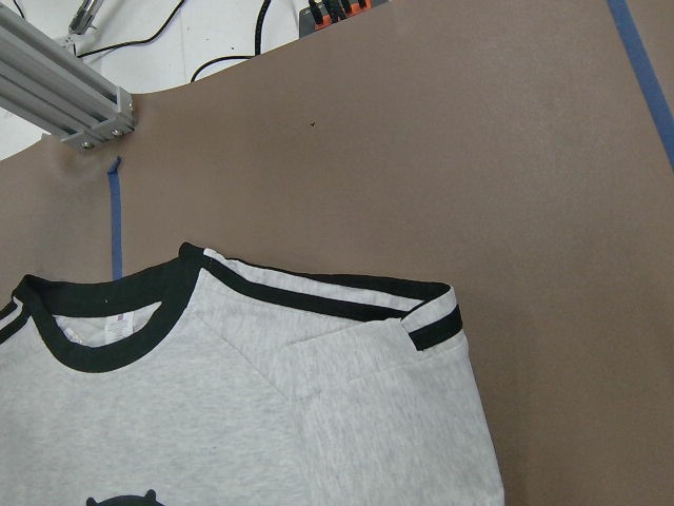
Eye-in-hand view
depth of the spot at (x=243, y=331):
13.6 inches
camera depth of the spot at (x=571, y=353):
10.9 inches
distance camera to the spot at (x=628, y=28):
12.1 inches
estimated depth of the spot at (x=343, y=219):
13.5 inches
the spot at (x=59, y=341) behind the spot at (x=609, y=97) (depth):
3.7 inches
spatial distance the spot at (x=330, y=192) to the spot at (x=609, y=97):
7.4 inches
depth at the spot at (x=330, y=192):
13.8 inches
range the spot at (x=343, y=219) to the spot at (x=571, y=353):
6.5 inches
